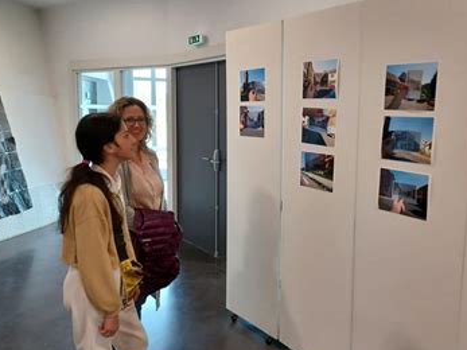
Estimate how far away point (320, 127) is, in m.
2.21
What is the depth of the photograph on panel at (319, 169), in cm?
225.6
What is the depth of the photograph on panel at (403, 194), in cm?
185.4
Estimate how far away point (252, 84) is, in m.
2.62
